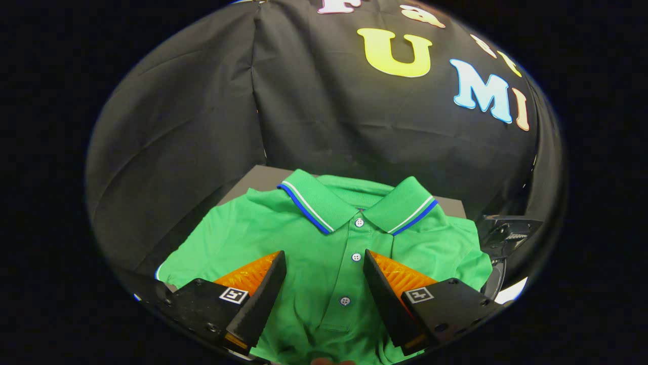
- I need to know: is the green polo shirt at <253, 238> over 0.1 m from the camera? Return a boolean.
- True
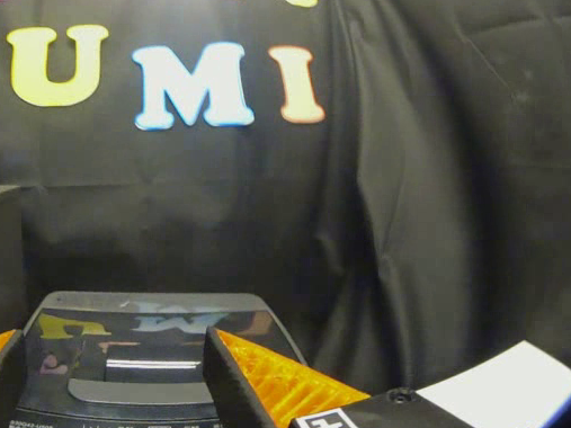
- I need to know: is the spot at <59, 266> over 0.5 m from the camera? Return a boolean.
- True
